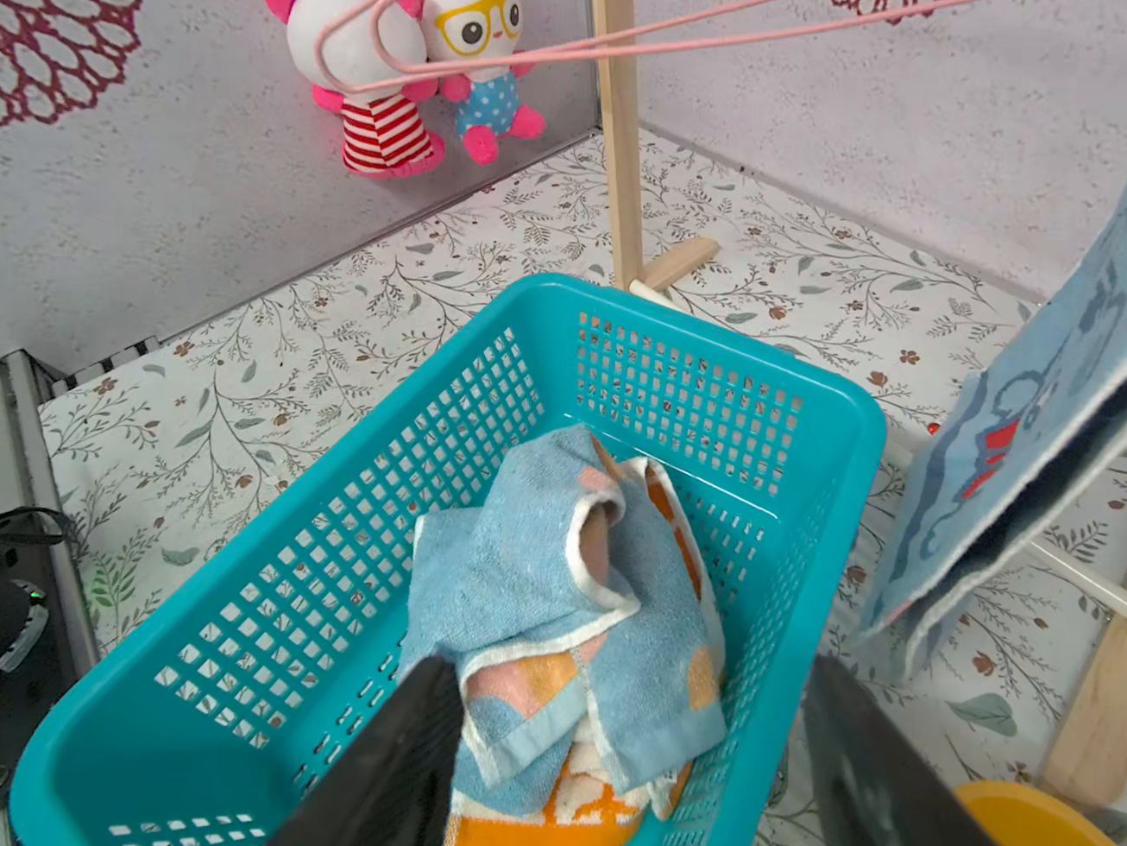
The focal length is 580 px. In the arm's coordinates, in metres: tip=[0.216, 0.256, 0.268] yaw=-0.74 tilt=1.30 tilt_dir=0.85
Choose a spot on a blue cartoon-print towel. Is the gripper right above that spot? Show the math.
Blue cartoon-print towel: pixel (1063, 413)
Where the gripper would land: below the picture
Error right in the picture ≈ 0.139 m
Error up in the picture ≈ 0.096 m
Picture right, in the arm's axes = (cos(yaw), sin(yaw)) = (cos(-0.74), sin(-0.74)) = (0.738, -0.674)
Picture up, in the arm's axes = (-sin(yaw), cos(yaw)) = (0.674, 0.738)
Move = error right × picture right + error up × picture up = 0.139 × (0.738, -0.674) + 0.096 × (0.674, 0.738) = (0.167, -0.023) m
Goal = tip + move = (0.216, 0.256) + (0.167, -0.023) = (0.383, 0.233) m
Length of the move = √(0.167² + (-0.023)²) = 0.169 m
Lined up (within 0.02 m)? 0.169 ≥ 0.02, so no
